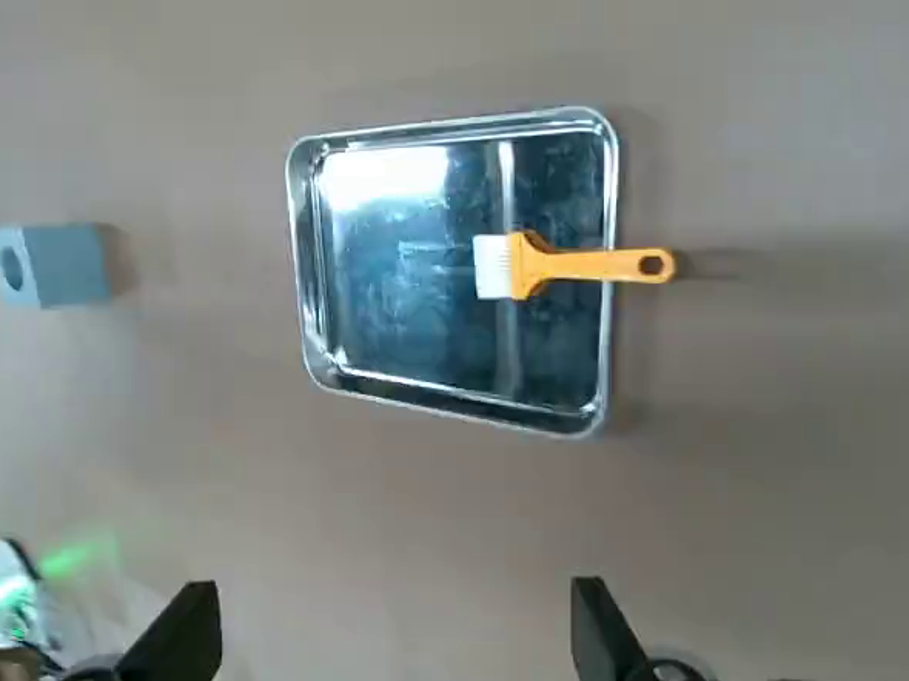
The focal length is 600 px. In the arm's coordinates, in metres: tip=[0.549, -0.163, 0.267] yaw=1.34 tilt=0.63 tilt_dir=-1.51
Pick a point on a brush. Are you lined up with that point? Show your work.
Brush: at (567, 265)
Spot straight below the gripper: (667, 358)
Error right in the picture ≈ -0.061 m
Error up in the picture ≈ 0.054 m
Picture right, in the arm's axes = (cos(yaw), sin(yaw)) = (cos(1.34), sin(1.34)) = (0.229, 0.973)
Picture up, in the arm's axes = (-sin(yaw), cos(yaw)) = (-0.973, 0.229)
Move = error right × picture right + error up × picture up = -0.061 × (0.229, 0.973) + 0.054 × (-0.973, 0.229) = (-0.067, -0.047) m
Target = tip + move = (0.549, -0.163) + (-0.067, -0.047) = (0.482, -0.210) m
Length of the move = √((-0.067)² + (-0.047)²) = 0.082 m
Lined up (within 0.02 m)? 0.082 ≥ 0.02, so no
